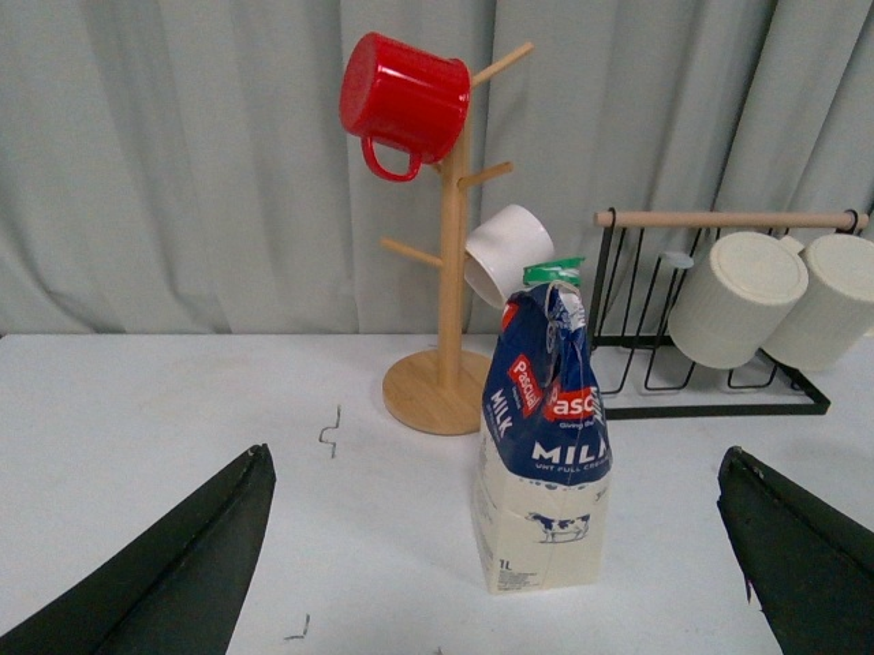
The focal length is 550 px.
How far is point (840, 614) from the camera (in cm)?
7.4
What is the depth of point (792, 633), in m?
0.08
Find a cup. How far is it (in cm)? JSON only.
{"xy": [404, 96], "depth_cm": 35.2}
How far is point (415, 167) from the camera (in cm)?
39.3
